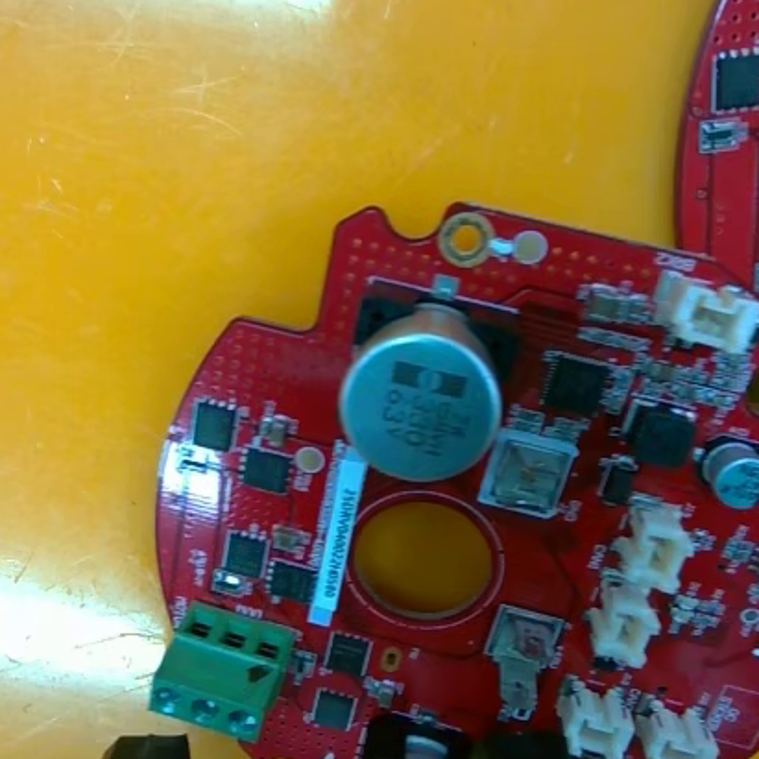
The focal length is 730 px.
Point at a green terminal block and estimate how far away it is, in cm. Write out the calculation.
Position in the image: (209, 667)
Endpoints: (166, 651), (280, 690)
Size in pixels = √((280 − 166)² + (690 − 651)²) = 120 px
True size ≈ 1.7 cm
Depth = focal length × true size ÷ size in pixels = 730 × 1.7 ÷ 120 = 10.3 cm
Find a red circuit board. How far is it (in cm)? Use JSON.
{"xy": [713, 660], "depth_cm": 10.1}
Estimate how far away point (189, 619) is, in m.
0.10
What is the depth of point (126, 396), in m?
0.10
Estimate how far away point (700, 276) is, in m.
0.09
